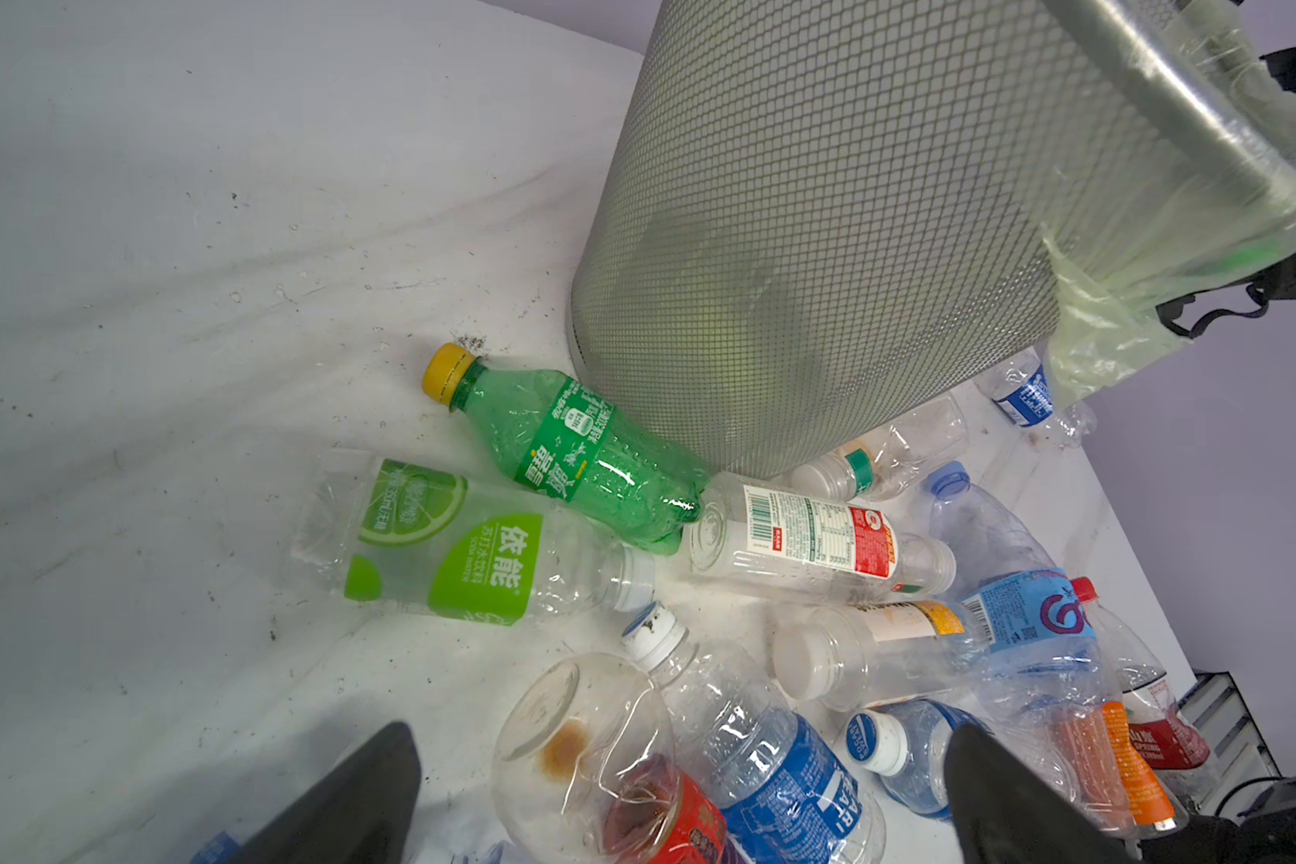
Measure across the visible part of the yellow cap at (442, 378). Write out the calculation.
Actual size ≈ 2.8 cm
Opposite edges: (431, 397), (461, 347)
Size in pixels = √((461 - 431)² + (397 - 347)²) = 58 px
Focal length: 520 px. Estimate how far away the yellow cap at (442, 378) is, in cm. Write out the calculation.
Depth = focal length × actual size / size in pixels = 520 × 2.8 / 58 = 25.1 cm
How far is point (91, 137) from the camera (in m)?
0.27
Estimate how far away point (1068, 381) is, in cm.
21.3
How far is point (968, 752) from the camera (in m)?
0.09
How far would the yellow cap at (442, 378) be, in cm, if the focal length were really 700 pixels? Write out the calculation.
Depth = focal length × actual size / size in pixels = 700 × 2.8 / 58 = 33.8 cm
